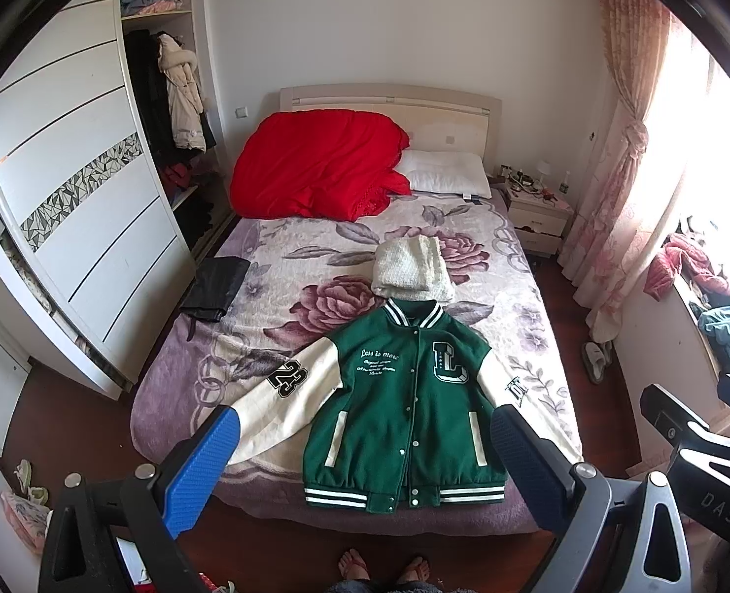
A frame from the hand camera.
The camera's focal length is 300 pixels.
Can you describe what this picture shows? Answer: A bedroom seen from above two gripper arms, with clothing spread on a floral-covered bed, a wardrobe with its door partly open on the left and pink curtains by a bright window on the right.
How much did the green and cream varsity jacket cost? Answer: I can't tell the jacket's price from the photo.
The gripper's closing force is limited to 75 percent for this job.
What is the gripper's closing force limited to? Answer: 75 percent
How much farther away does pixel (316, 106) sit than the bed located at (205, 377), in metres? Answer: It's 0.785 meters deeper.
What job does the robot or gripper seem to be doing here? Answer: It seems to be handling or folding clothes laid out on the bed.
